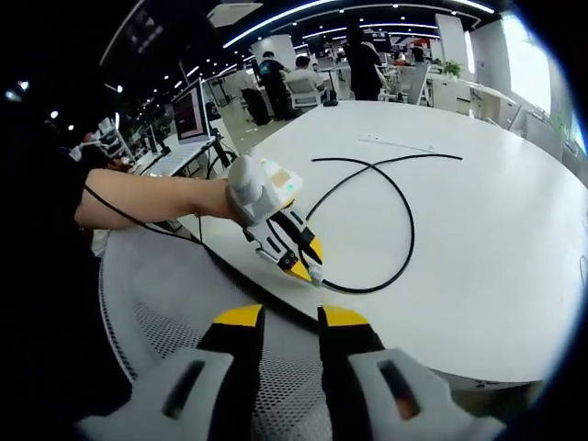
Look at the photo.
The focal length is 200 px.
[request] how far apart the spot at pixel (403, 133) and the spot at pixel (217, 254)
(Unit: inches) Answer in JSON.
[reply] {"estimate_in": 28.3}
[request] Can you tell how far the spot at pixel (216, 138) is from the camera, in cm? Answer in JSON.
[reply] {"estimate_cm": 63.3}
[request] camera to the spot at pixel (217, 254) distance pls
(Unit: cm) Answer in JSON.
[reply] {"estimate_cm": 42.1}
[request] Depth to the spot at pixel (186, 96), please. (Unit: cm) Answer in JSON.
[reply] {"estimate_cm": 56.6}
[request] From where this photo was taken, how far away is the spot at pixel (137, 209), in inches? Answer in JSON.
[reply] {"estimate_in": 8.3}
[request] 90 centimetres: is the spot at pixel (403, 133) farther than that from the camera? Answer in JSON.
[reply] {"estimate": false}
